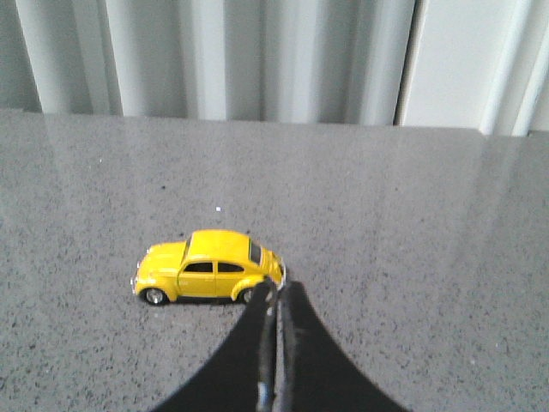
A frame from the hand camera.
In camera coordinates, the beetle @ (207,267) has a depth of two hundred ninety-two millimetres.
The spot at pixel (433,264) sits three hundred fifty-one millimetres from the camera.
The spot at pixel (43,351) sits two hundred sixty-five millimetres from the camera.
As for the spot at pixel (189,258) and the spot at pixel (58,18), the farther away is the spot at pixel (58,18).
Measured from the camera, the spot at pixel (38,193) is four hundred thirty-one millimetres away.
